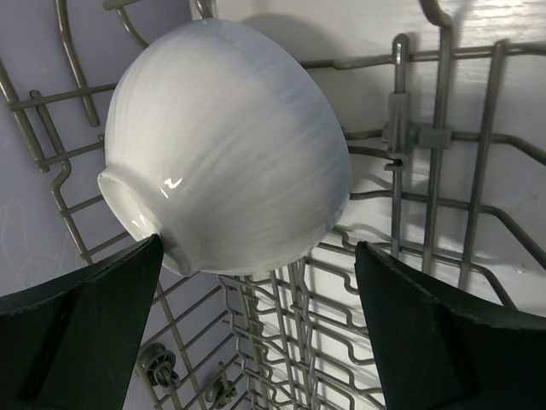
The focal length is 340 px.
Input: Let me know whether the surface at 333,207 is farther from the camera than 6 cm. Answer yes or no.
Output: Yes.
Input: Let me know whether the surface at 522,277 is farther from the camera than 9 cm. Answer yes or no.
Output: Yes.
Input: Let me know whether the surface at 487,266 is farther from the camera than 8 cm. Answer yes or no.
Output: Yes.
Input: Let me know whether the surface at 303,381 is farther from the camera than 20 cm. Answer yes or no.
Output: Yes.
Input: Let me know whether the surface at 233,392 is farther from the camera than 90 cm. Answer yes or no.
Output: No.
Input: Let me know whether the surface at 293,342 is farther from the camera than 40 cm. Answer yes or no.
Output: No.
